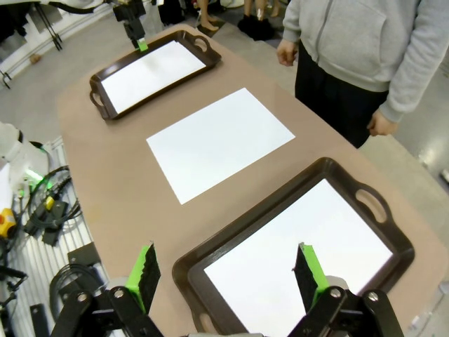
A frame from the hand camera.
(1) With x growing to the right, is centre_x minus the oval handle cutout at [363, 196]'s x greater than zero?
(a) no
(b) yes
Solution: (a) no
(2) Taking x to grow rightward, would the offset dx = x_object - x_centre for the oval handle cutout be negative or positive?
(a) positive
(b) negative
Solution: (a) positive
